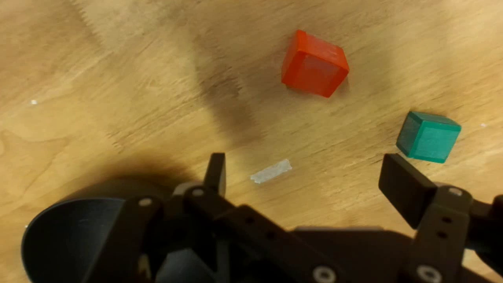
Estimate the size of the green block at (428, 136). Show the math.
Physical size ≈ 4.0 cm
Edge pixels: (419, 159), (437, 114)
Size in pixels = sqrt((437 - 419)^2 + (159 - 114)^2) = 48 px
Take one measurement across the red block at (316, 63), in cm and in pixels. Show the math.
Physical size ≈ 4.1 cm
Edge pixels: (304, 92), (326, 41)
Size in pixels = sqrt((326 - 304)^2 + (92 - 41)^2) = 56 px
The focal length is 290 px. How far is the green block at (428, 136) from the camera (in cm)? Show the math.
Distance = focal length * physical size / size in pixels = 290 * 4.0 / 48 = 24.2 cm
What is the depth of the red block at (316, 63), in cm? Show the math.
Distance = focal length * physical size / size in pixels = 290 * 4.1 / 56 = 21.2 cm
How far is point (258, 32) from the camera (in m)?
0.226
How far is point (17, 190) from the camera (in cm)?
30.0
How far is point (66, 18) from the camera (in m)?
0.226
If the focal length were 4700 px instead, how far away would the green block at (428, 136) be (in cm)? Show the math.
Distance = focal length * physical size / size in pixels = 4700 * 4.0 / 48 = 391.7 cm
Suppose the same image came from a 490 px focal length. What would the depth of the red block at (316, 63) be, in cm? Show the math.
Distance = focal length * physical size / size in pixels = 490 * 4.1 / 56 = 35.9 cm
